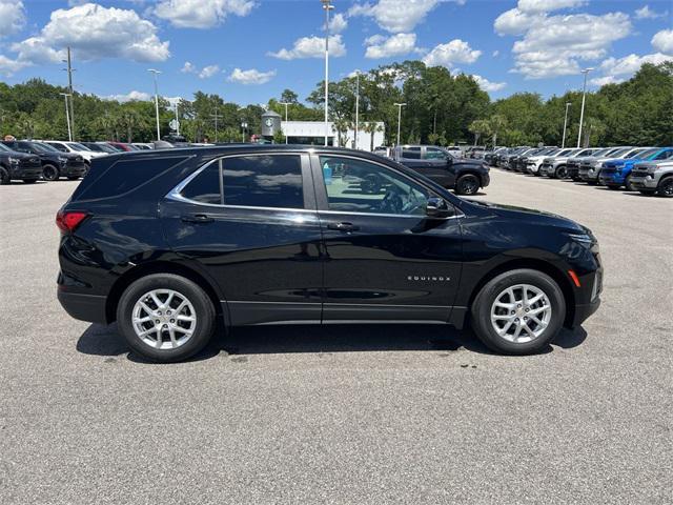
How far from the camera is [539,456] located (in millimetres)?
2816

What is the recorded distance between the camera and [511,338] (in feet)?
13.7

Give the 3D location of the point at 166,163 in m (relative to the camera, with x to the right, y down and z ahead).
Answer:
(-1.40, -0.73, 4.03)

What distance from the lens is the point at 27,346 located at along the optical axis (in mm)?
4312

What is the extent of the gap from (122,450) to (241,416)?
0.73 meters

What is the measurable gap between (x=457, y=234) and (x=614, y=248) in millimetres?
6262

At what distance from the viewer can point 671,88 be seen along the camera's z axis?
218 feet

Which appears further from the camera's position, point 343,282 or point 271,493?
point 343,282

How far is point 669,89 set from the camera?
68.4 meters

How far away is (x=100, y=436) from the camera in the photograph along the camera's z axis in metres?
2.99

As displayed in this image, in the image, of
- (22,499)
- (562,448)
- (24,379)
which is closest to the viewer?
(22,499)

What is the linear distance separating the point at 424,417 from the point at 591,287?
2.00 m

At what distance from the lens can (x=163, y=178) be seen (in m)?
3.98

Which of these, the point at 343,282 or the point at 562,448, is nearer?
the point at 562,448

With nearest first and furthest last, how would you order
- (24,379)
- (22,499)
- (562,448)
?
(22,499), (562,448), (24,379)

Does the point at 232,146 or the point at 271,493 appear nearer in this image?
the point at 271,493

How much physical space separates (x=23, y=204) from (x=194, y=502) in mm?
14491

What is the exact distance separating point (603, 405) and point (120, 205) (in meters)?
3.89

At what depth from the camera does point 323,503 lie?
95.3 inches

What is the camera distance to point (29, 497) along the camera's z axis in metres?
2.44

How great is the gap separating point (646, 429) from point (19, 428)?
3.94 meters

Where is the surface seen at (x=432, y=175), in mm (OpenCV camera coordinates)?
(3520, -2828, 17844)

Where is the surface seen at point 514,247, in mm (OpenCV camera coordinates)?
(1459, -39, 3992)
